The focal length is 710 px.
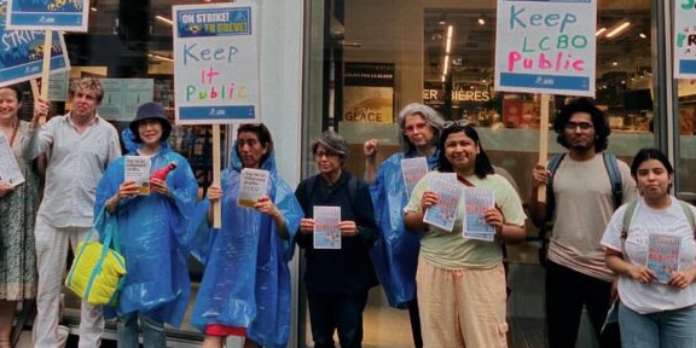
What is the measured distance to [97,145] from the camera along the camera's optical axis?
5.09 metres

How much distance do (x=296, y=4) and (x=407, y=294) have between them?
2.47 metres

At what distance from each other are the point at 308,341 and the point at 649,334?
2.43m

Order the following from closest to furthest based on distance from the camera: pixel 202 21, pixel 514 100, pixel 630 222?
pixel 630 222 → pixel 202 21 → pixel 514 100

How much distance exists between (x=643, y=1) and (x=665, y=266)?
2647mm

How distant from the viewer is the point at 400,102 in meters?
5.85

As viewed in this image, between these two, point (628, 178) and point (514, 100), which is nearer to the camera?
point (628, 178)

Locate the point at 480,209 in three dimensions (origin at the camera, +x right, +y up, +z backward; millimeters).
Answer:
(713, -199, -4012)

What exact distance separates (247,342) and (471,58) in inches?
114

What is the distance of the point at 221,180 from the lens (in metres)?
4.71

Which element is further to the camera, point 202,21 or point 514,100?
point 514,100

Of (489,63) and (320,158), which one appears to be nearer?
(320,158)

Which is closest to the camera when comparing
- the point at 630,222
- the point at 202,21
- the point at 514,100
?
the point at 630,222

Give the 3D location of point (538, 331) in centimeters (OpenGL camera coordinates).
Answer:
(141, -119, -554)

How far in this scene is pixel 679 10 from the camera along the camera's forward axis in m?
4.41

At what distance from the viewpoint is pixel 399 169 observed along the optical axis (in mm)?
4882

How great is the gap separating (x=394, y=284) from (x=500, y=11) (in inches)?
72.1

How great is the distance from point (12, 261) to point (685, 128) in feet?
16.6

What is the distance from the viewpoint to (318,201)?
15.3ft

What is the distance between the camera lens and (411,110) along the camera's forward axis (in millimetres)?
4786

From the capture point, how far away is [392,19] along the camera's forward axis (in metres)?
6.00

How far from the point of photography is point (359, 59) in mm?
5859

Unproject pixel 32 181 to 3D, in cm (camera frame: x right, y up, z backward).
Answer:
(-248, -6, -531)
